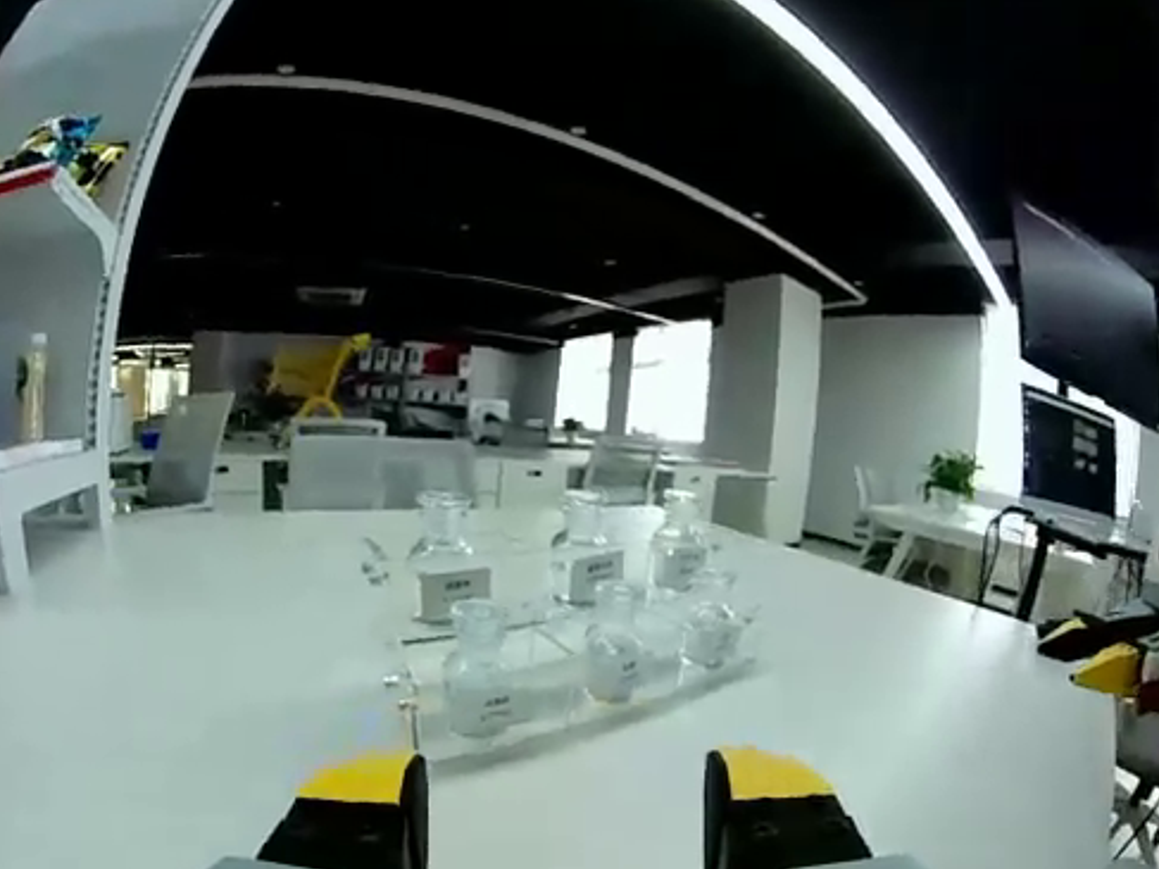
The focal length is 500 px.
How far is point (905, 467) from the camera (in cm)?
399.3
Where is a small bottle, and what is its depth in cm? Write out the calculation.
Position in the image: (677, 551)
Opposite edges: (679, 491), (679, 591)
Size in pixels = 591 − 491 = 100 px
Real size ≈ 9.3 cm
Depth = focal length × real size / size in pixels = 500 × 9.3 / 100 = 46.5 cm
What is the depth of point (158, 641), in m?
0.342
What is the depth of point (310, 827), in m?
0.067
